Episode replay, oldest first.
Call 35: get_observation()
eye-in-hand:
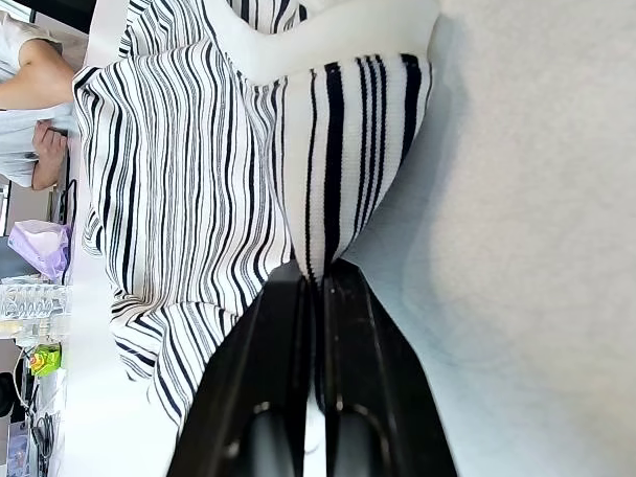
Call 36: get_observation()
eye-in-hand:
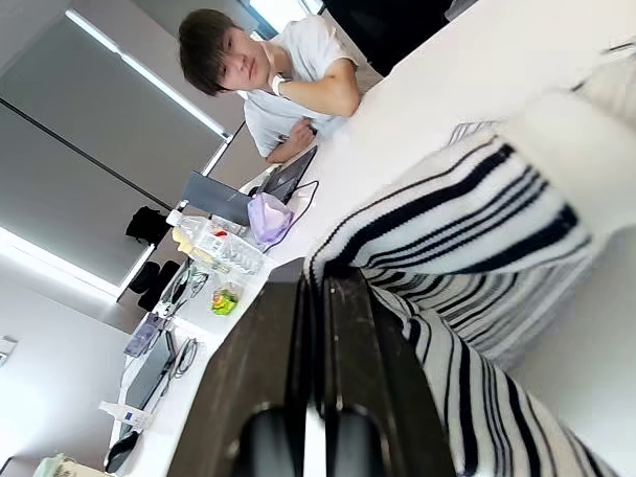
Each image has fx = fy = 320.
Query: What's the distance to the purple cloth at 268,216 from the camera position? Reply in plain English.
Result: The purple cloth at 268,216 sits about 750mm away.
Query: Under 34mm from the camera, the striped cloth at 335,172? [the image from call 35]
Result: no
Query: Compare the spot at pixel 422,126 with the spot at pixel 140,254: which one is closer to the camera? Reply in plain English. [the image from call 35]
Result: The spot at pixel 422,126 is nearer the lens.
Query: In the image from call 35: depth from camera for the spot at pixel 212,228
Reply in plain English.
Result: The depth is 161mm.
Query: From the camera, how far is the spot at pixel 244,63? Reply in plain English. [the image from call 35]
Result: Maybe 121mm.
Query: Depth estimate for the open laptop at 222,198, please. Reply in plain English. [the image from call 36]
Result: Roughly 914mm from the viewpoint.
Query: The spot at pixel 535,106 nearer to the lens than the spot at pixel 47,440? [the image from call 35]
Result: yes
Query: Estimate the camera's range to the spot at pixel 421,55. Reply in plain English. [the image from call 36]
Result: The depth is 695mm.
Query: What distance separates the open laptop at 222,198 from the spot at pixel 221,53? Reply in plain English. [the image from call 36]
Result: 380mm or so.
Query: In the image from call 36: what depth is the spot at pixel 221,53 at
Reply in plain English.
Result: Roughly 878mm from the viewpoint.
